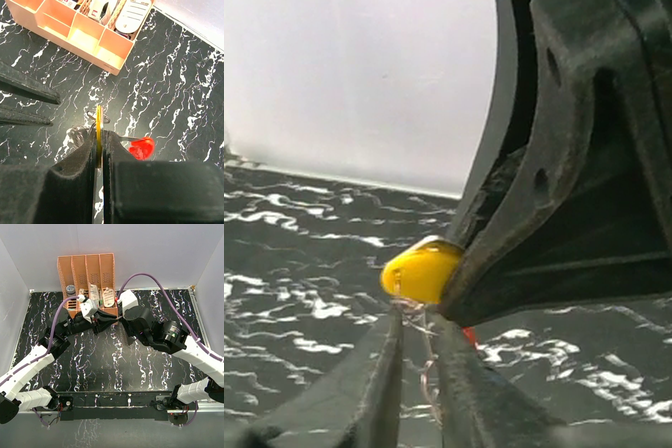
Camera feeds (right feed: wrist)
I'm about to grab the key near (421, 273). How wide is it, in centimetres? Close to 1.9 centimetres.
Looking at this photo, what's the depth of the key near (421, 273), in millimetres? About 172 millimetres.
